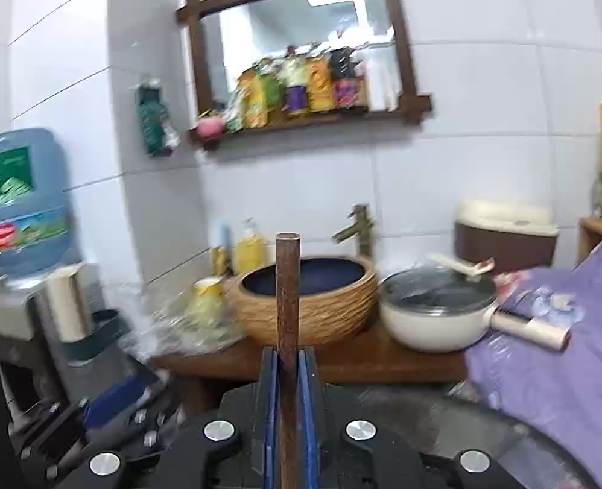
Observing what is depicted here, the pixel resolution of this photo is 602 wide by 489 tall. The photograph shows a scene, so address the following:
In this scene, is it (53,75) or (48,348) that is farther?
(53,75)

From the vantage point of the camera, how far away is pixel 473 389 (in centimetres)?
67.4

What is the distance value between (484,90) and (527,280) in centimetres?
59.2

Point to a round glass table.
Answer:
(527,463)

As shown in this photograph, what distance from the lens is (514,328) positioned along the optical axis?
657 millimetres

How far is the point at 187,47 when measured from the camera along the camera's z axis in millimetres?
1150

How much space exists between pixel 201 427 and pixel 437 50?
119.6cm

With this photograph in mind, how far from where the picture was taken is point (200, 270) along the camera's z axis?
1229 millimetres

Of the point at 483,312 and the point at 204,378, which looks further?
the point at 204,378

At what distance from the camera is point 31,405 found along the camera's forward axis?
838mm

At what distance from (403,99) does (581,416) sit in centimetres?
92.2

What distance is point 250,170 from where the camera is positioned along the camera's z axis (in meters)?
1.21

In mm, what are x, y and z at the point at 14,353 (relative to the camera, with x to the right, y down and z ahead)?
(-779, 288, 759)

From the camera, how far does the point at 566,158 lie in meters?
0.95

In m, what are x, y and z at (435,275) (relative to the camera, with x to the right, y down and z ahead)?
(0.331, 0.073, 0.868)

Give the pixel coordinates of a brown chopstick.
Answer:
(286, 306)

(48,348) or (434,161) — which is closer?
(48,348)

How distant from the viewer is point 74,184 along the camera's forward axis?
0.91 meters

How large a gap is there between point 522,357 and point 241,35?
1239 mm
